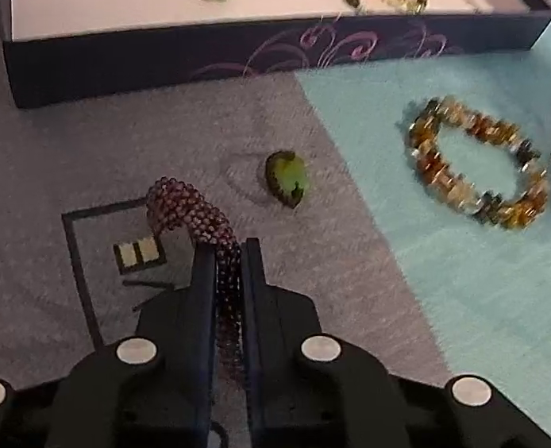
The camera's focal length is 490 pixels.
**Question:** camera to pixel <27, 9> distance pls
In m, please.
**Answer:** Roughly 0.171 m.

**Question:** Which is the closer of the two, pixel <529, 20> or pixel <271, 209>?
**Answer:** Pixel <271, 209>.

**Question:** Who's farther from the camera here, pixel <505, 94> or pixel <86, 133>?
**Answer:** Pixel <505, 94>.

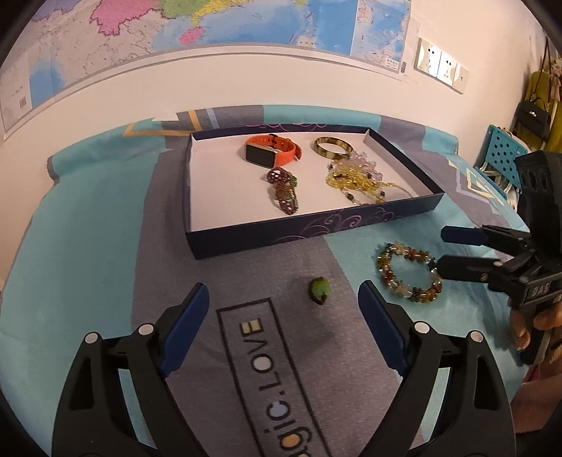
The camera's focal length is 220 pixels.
**Question:** camera to pixel <240, 106> distance pls
In m, please.
**Answer:** Roughly 0.310 m.

**Question:** Which is the closer of the two, pixel <413, 71> or pixel <125, 220>?
**Answer:** Pixel <125, 220>.

**Question:** Who's farther from the camera here, pixel <255, 96> or pixel <372, 300>?
**Answer:** Pixel <255, 96>.

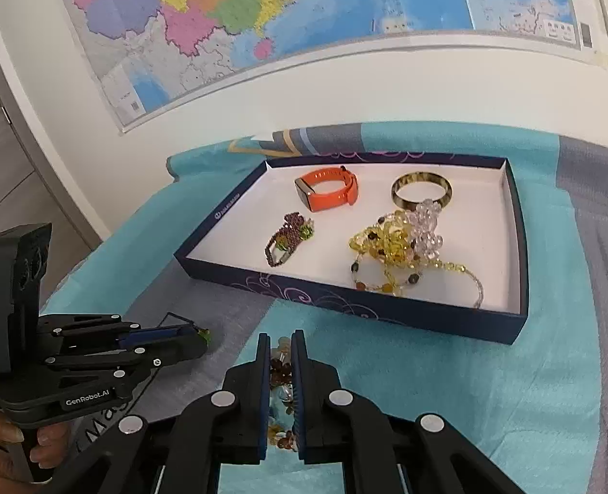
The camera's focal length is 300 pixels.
**Question:** camera to pixel <363, 198> distance pls
In m, please.
**Answer:** Roughly 0.298 m.

**Question:** Which is the closer of the two, pixel <216, 149> or pixel <115, 261>?
**Answer:** Pixel <115, 261>.

**Question:** Who's farther from the camera here, pixel <449, 196> or pixel <223, 455>?
**Answer:** Pixel <449, 196>.

